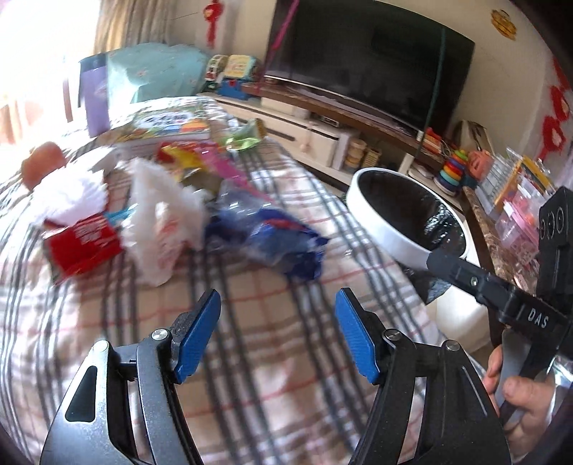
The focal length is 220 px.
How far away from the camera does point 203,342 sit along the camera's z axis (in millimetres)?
87

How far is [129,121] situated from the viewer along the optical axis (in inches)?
14.90

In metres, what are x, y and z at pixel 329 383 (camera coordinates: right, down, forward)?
(0.038, 0.105, 0.127)

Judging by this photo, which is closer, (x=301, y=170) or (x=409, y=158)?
(x=301, y=170)

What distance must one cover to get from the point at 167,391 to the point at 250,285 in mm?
126

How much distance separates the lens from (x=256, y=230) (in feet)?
0.50

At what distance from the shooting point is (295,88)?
3.902 ft

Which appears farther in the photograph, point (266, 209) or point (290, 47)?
point (290, 47)

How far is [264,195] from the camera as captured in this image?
254mm

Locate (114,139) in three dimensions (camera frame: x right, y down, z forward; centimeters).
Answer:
(-31.2, -18.6, 31.2)

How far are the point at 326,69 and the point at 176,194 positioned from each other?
135.2 centimetres

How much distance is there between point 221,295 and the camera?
0.538 feet

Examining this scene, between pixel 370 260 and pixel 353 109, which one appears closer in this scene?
pixel 370 260

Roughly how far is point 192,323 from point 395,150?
1441 millimetres

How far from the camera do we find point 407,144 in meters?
0.88

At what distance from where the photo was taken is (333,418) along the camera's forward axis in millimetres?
108

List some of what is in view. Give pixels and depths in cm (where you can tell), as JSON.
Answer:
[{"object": "plaid cloth", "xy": [287, 357], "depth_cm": 13.8}, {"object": "red packet", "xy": [82, 243]}, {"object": "white-rimmed bin", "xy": [376, 233], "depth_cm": 22.7}, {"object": "blue wrapper", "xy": [271, 233], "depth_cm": 15.4}, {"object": "low white cabinet", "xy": [314, 132], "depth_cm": 110.2}, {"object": "orange fruit", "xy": [41, 163]}]

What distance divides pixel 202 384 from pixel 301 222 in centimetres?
13.9
